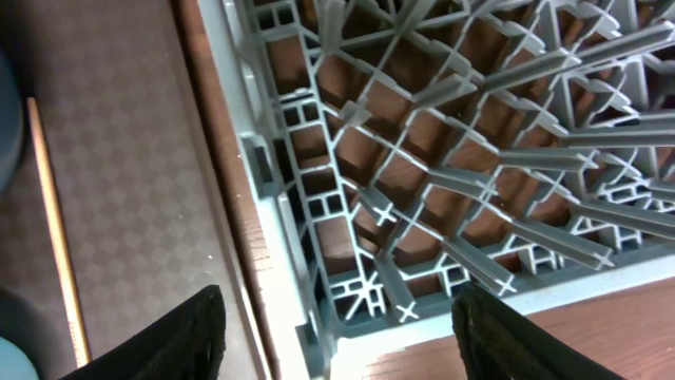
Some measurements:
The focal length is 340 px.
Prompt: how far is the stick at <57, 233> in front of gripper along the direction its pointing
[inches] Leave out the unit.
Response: 5.7

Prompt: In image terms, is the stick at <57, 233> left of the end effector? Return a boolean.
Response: true

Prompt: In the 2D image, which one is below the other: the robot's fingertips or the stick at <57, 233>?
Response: the robot's fingertips

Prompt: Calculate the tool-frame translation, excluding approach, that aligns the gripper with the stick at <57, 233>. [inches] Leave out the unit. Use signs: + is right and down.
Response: [-8.3, 2.6]

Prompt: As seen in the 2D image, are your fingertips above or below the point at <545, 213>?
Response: below

